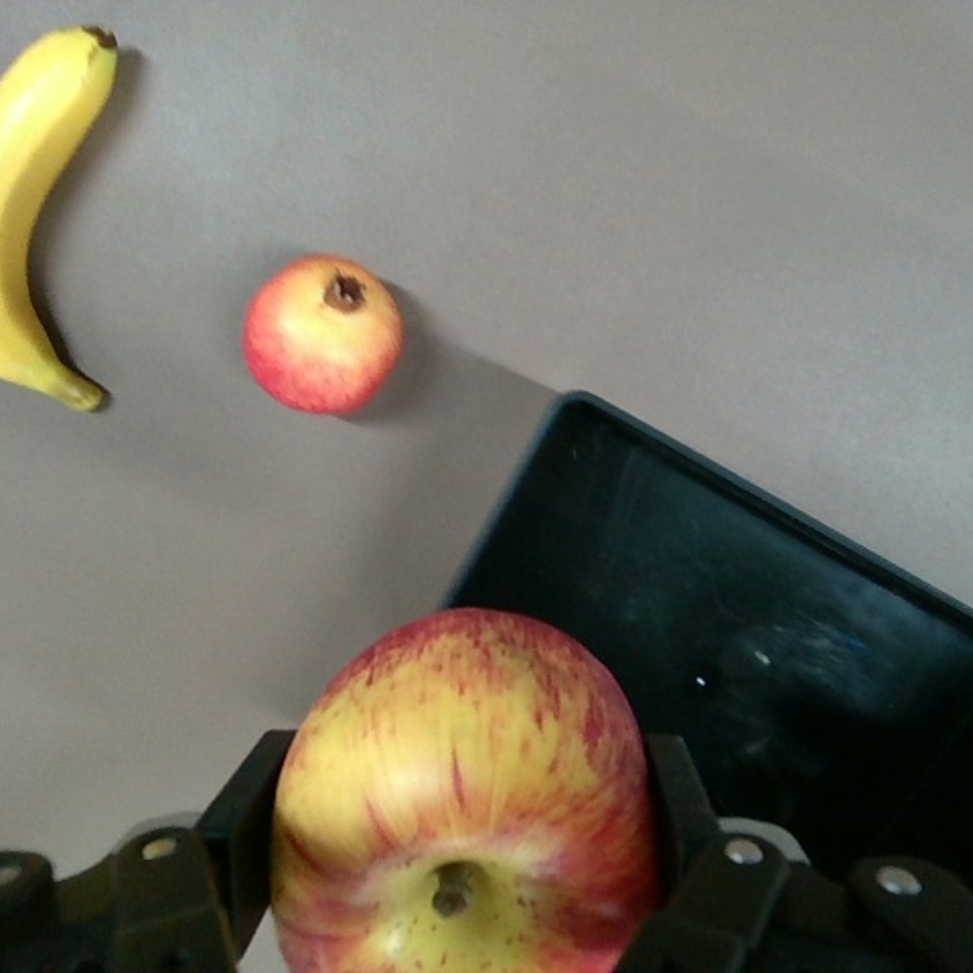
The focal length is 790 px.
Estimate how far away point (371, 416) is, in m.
0.45
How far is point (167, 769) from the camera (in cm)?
49.6
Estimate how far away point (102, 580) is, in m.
0.47
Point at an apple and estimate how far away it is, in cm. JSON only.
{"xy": [461, 787], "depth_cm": 12.0}
